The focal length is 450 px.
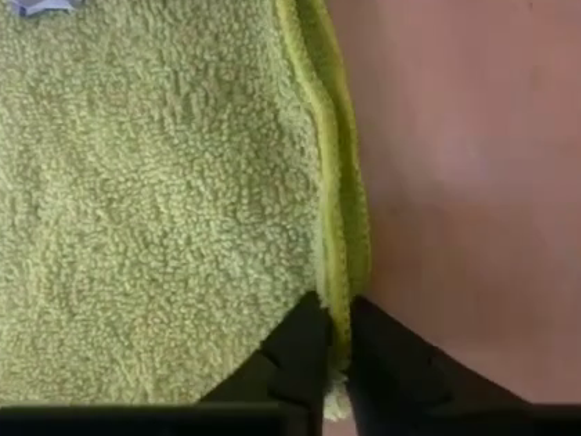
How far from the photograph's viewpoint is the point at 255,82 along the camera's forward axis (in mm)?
110

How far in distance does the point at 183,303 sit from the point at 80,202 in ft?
0.130

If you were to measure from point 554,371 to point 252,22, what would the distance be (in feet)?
0.351

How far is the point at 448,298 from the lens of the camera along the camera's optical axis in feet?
0.334

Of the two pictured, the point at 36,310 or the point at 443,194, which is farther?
the point at 36,310

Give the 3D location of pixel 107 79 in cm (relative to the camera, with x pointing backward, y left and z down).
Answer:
(-12.0, 4.9, -3.7)

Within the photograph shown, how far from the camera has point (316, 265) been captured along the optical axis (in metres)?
0.105

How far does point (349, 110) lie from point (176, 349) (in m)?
0.073

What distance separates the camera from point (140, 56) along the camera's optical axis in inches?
4.62

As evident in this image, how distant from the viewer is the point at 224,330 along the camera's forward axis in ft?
0.363

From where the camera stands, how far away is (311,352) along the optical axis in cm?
7.3

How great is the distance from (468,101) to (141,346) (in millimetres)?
100

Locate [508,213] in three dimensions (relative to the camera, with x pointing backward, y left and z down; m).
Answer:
(-0.100, -0.049, -0.001)

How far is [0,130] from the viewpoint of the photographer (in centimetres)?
12.7

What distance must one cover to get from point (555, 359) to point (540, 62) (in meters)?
0.065

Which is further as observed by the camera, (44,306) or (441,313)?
(44,306)

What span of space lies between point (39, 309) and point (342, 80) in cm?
10.2

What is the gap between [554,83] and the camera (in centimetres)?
9.8

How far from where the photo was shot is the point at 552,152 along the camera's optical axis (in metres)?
0.098

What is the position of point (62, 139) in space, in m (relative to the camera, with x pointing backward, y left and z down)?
(-0.122, 0.062, -0.021)

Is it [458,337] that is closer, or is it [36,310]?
[458,337]
